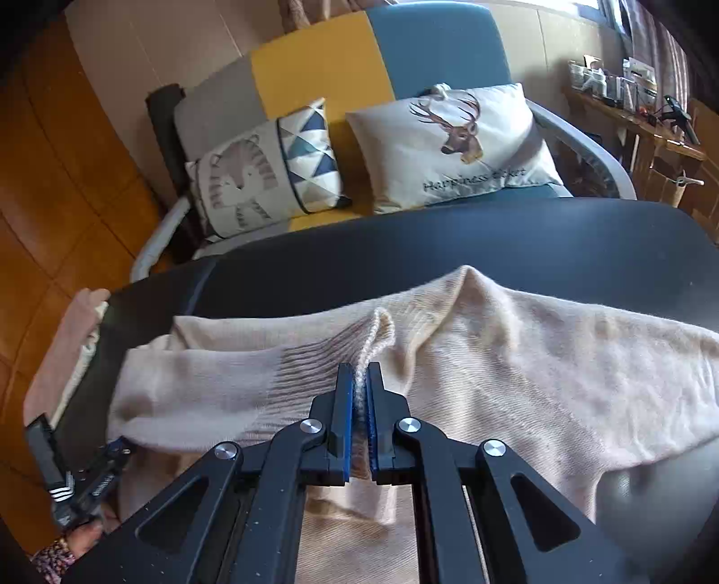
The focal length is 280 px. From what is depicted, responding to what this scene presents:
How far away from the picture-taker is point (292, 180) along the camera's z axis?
68.1cm

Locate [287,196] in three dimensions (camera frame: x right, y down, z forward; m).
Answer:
(-0.183, -0.280, 0.708)

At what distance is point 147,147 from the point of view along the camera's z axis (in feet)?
3.03

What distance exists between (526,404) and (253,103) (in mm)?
939

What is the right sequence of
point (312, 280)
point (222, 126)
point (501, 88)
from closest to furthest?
point (312, 280)
point (501, 88)
point (222, 126)

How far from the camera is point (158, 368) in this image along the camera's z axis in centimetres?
25.7

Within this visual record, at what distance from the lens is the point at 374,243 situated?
0.32m

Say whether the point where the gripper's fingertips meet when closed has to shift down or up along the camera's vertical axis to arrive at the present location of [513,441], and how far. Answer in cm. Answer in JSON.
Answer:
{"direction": "down", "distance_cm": 6.0}

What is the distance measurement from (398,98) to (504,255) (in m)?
0.63

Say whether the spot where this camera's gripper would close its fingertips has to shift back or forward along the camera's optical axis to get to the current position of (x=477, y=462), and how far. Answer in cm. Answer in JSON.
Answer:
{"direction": "back", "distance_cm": 6.6}

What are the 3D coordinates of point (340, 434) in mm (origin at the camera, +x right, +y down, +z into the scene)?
(-4, 40, 74)

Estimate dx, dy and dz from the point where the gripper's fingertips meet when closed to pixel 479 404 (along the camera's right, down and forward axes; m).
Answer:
(0.087, 0.038, 0.043)

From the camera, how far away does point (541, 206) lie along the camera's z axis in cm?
28.1

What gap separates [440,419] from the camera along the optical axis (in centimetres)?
17.0

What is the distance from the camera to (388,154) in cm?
59.2

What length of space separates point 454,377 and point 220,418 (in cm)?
18.4

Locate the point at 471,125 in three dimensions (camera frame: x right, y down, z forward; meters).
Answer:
(0.279, -0.416, 0.522)

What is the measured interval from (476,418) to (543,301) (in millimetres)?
119

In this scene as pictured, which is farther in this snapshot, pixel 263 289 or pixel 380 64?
pixel 380 64

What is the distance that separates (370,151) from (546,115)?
507mm

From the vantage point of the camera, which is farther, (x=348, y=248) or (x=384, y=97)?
(x=384, y=97)

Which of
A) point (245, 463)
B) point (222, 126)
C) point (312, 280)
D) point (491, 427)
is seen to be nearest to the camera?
point (245, 463)

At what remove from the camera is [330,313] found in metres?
0.24

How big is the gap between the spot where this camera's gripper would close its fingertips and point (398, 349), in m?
0.08

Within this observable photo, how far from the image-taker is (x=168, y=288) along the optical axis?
1.371 ft

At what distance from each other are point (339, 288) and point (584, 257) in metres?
0.28

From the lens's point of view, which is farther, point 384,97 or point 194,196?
point 194,196
